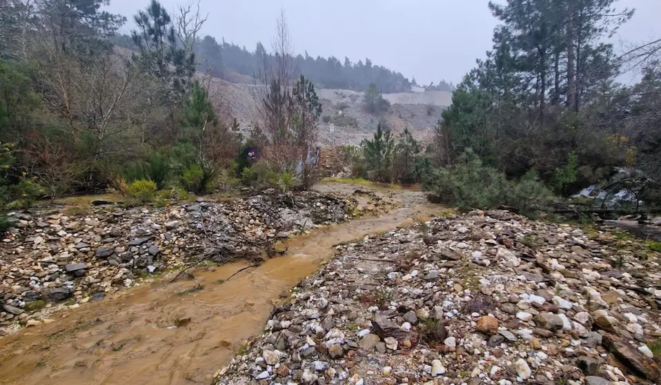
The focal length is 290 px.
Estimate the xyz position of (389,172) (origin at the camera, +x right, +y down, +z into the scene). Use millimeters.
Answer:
(3060, -1020, 14805)

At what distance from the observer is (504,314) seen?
7.72 feet

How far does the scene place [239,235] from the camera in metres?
6.04

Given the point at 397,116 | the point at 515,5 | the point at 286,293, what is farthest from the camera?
the point at 397,116

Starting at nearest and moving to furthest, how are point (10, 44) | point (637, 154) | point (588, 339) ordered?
point (588, 339)
point (637, 154)
point (10, 44)

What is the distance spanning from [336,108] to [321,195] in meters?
37.2

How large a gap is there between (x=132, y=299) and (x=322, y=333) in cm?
298

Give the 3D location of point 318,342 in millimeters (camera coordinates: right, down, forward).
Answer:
(-103, 1281, 2436)

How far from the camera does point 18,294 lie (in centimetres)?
362

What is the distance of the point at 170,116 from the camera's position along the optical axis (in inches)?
535

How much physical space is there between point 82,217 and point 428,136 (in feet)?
96.0

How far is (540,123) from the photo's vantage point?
39.0ft

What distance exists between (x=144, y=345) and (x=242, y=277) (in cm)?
174

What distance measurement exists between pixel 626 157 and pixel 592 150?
2.26 metres

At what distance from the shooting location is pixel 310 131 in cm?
973

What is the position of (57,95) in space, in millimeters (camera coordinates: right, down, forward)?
(-7387, -2624, 7727)

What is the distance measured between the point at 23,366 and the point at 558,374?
14.5ft

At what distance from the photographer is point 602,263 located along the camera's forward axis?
136 inches

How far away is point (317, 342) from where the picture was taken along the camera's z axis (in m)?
2.44

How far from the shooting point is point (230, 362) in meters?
2.60

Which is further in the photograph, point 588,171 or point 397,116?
point 397,116

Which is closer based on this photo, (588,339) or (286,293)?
(588,339)

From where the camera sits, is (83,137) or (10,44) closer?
(83,137)
